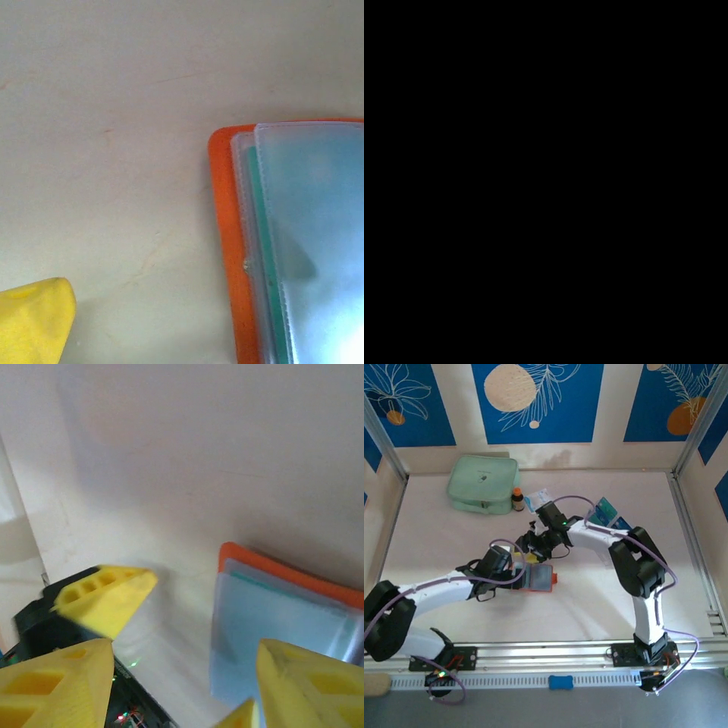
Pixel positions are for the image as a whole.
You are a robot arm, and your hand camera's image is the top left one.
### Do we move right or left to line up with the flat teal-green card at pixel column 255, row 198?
Right.

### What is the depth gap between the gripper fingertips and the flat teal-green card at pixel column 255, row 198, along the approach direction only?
About 2.4 cm.

